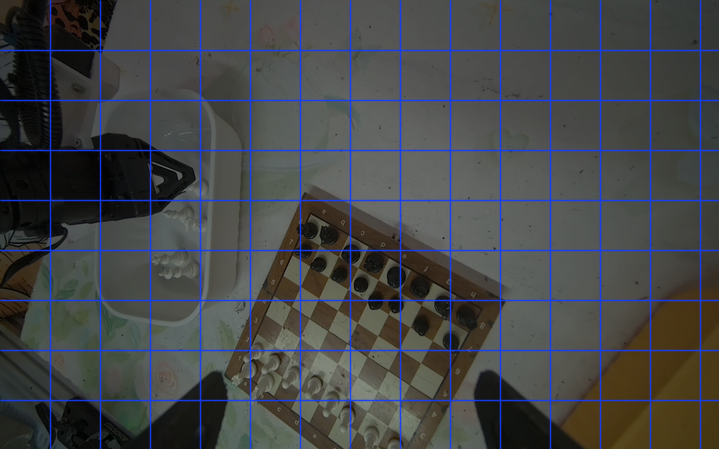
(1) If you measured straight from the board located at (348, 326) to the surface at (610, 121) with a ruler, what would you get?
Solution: 32 centimeters
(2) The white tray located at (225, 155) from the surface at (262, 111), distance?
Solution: 8 centimeters
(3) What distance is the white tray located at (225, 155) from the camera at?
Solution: 29 centimeters
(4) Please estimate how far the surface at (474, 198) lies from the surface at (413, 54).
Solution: 17 centimeters
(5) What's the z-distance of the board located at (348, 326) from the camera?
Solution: 28 centimeters
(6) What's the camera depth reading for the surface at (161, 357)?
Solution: 35 centimeters
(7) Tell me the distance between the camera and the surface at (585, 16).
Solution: 27 centimeters
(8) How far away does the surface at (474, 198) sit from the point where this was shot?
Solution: 28 centimeters
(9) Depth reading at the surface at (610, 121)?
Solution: 26 centimeters
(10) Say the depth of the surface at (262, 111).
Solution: 34 centimeters
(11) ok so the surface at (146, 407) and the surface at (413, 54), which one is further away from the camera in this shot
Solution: the surface at (146, 407)
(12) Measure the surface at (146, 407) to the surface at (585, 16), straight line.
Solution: 69 centimeters
